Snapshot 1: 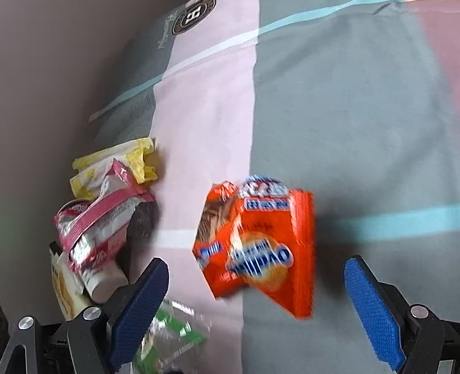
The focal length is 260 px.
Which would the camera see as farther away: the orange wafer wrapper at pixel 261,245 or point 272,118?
point 272,118
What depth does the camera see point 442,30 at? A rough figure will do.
126 millimetres
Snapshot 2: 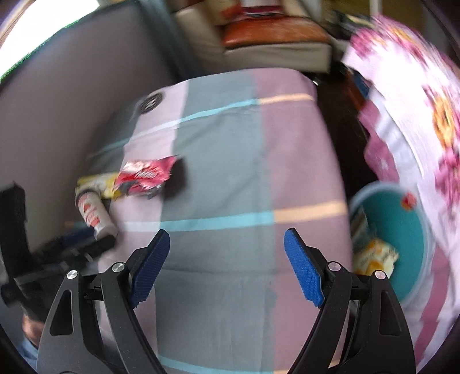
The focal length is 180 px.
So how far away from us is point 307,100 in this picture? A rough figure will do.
266 millimetres
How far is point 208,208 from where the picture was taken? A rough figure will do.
225 millimetres
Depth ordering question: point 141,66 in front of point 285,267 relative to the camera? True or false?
false
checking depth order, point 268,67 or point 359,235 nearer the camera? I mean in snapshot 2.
point 359,235
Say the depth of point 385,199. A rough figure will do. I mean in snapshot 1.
132 millimetres
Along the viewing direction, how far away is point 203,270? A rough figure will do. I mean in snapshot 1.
160 millimetres
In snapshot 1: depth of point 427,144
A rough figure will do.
123 millimetres
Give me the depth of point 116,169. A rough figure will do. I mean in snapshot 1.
246 millimetres
